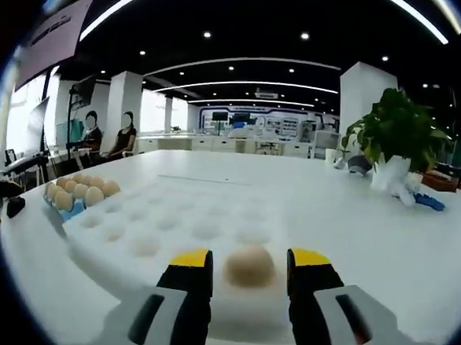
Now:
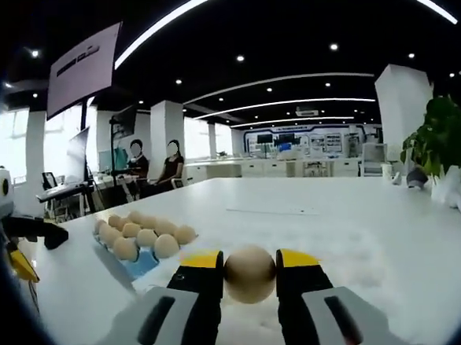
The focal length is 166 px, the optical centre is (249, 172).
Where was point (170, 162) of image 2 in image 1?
[122, 134]
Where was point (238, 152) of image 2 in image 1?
[192, 128]
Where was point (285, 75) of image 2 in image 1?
[250, 56]
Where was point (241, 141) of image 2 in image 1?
[196, 117]
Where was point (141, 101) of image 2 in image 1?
[103, 71]
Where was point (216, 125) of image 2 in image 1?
[174, 99]
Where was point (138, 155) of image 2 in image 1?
[93, 128]
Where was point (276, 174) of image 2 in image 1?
[225, 150]
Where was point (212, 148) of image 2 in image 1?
[167, 123]
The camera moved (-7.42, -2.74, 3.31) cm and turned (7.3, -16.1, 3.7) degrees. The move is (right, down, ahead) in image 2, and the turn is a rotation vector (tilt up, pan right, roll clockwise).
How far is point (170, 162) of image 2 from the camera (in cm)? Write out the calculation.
Same point in image 1: (122, 134)
Lens distortion: too large to triangulate
Estimated depth ≈ 246.1 cm
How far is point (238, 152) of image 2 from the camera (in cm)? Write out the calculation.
Same point in image 1: (192, 128)
Lens distortion: small
Without the rotation = (192, 128) rotated by (-7.3, 16.1, -3.7) degrees = (240, 154)
Parallax in x = 240 - 238 = 2 px, too small to triangulate
Estimated depth ≈ 632.5 cm
